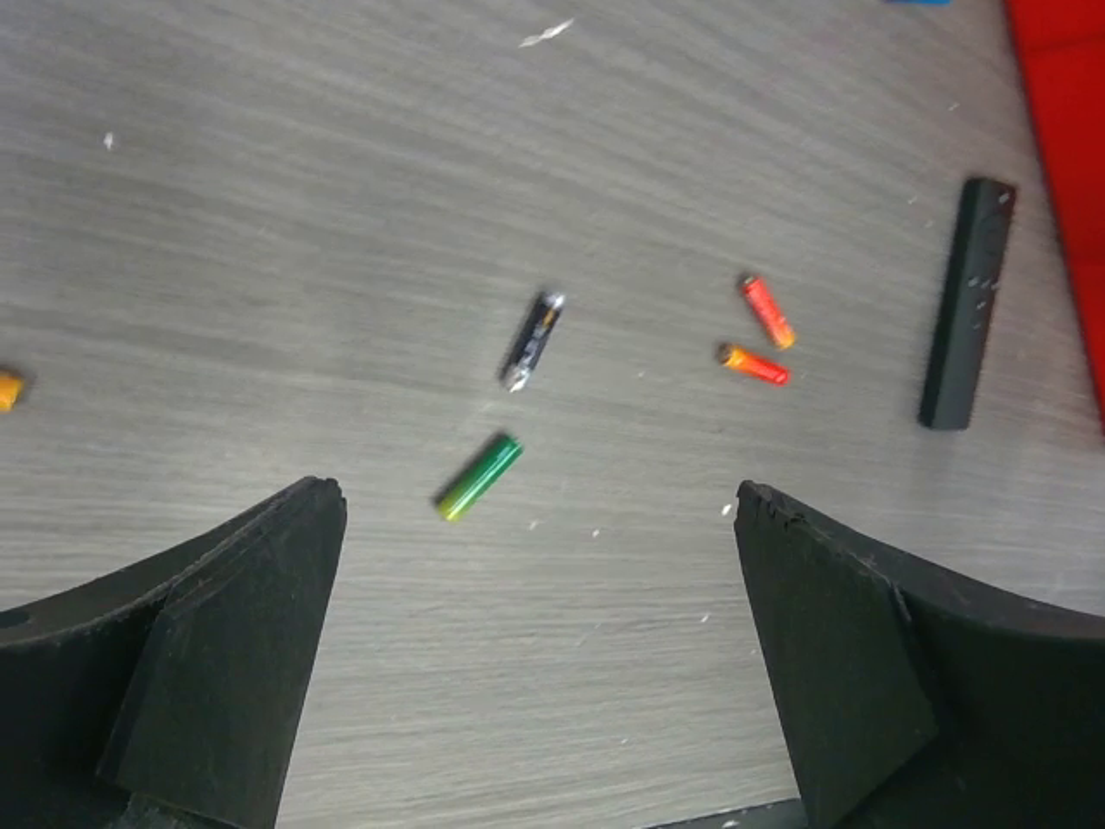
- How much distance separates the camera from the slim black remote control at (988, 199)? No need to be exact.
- Around 39 centimeters
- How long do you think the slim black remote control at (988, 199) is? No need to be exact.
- Around 15 centimeters
